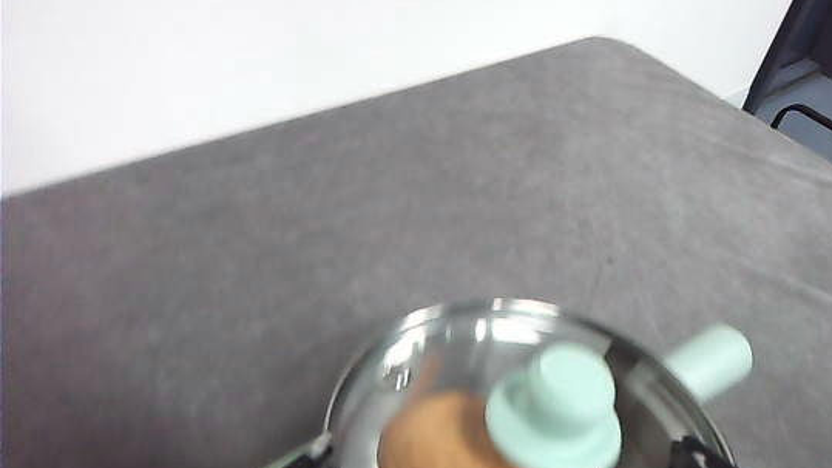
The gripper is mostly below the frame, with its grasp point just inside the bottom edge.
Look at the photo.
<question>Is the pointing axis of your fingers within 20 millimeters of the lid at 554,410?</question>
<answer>No</answer>
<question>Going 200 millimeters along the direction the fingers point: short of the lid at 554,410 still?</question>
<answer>No</answer>
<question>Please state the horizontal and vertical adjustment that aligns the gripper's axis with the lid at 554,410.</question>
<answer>15 millimeters to the right, 44 millimeters down</answer>
